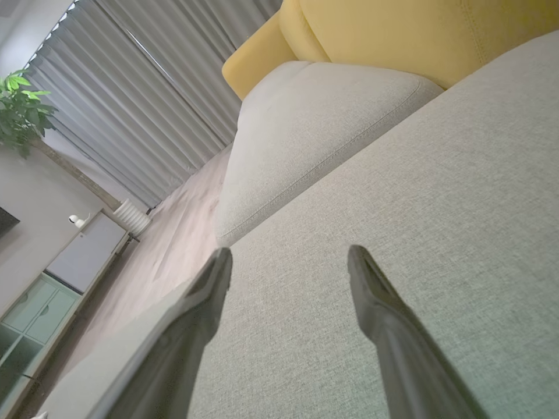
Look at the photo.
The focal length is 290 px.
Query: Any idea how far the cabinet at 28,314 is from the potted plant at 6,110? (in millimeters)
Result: 2017 millimeters
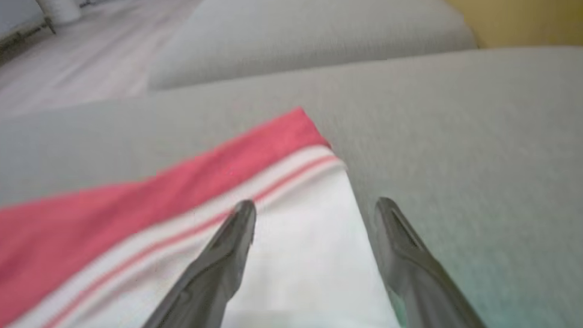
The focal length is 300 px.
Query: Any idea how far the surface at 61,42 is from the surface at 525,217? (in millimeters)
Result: 2930 millimeters
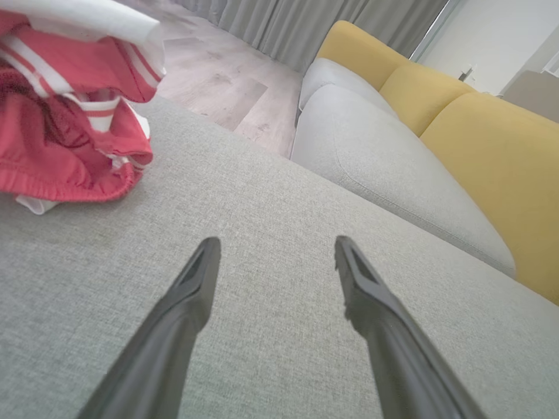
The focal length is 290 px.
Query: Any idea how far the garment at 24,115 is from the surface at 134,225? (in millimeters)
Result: 88 millimeters
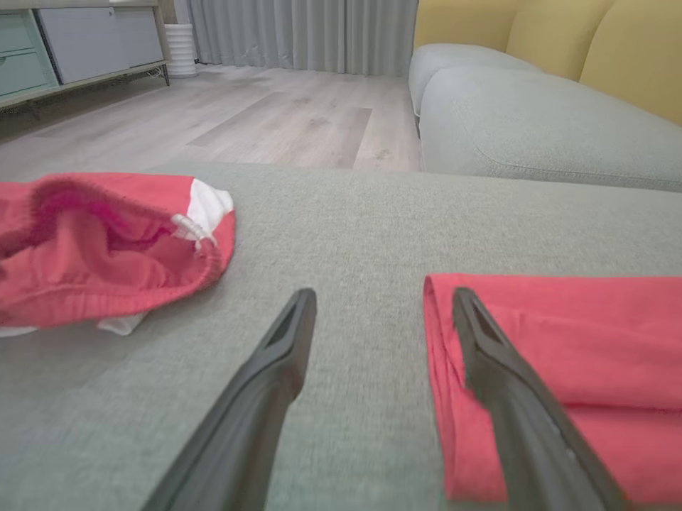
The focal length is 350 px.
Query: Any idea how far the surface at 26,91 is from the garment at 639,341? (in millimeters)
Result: 2276 millimeters
